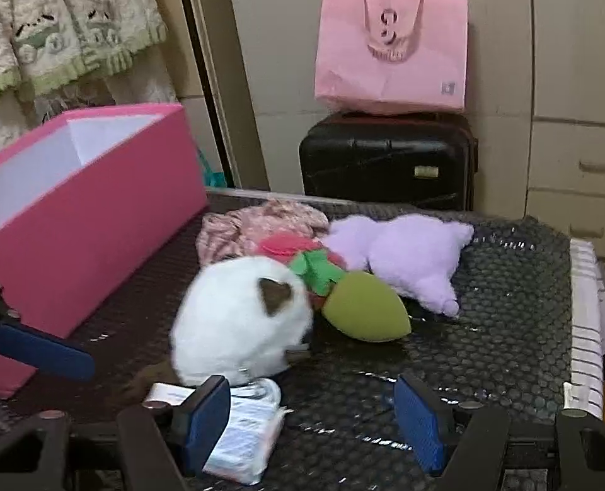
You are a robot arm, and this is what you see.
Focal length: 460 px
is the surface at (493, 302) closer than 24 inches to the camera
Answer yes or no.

Yes

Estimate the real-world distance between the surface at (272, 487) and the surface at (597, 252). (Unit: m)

Approximately 1.220 meters.

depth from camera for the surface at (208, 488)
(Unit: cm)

Somewhere near 21.6 centimeters.

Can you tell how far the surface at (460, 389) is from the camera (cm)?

The camera is 24.7 centimeters from the surface at (460, 389).

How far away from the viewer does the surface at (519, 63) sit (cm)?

Looks like 92.0 centimeters.

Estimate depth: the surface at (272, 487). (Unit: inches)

It's 8.4 inches away.

